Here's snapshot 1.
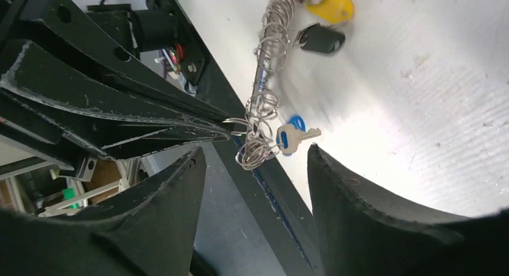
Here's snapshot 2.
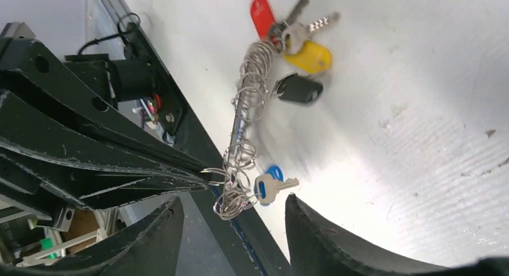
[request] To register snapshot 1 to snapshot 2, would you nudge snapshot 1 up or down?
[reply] down
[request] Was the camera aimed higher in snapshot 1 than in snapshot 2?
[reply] no
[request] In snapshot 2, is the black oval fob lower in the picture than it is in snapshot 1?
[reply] yes
